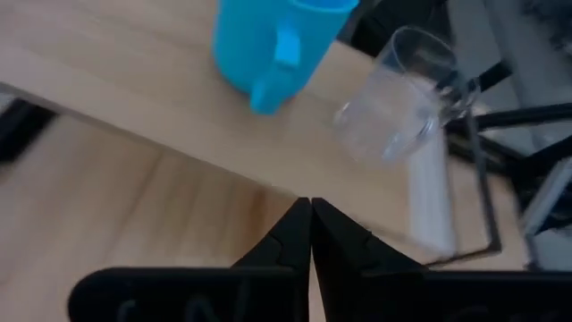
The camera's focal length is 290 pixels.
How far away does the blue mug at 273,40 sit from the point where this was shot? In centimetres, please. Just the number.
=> 17.0
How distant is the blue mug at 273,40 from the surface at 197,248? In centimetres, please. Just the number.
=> 22.8
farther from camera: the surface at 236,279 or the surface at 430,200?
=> surface at 430,200
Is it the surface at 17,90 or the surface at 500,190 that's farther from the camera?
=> surface at 500,190
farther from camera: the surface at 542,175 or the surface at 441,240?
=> surface at 542,175
